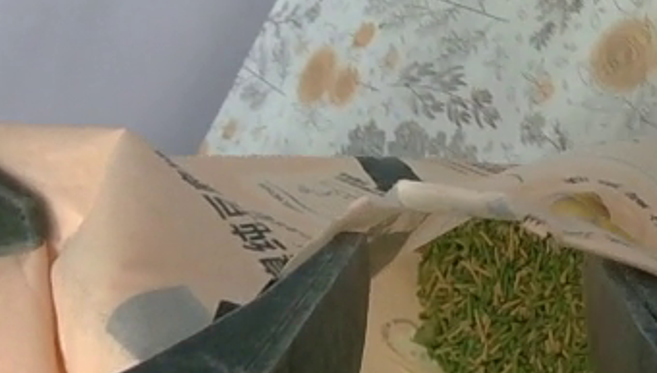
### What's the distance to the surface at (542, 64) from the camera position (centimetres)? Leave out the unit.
44.3

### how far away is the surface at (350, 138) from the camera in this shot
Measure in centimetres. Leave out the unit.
57.2

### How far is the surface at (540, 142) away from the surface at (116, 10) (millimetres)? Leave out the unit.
421

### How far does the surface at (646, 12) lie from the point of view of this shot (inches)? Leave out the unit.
15.5

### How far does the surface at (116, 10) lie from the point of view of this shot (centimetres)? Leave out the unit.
71.8

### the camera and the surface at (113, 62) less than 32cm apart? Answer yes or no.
No

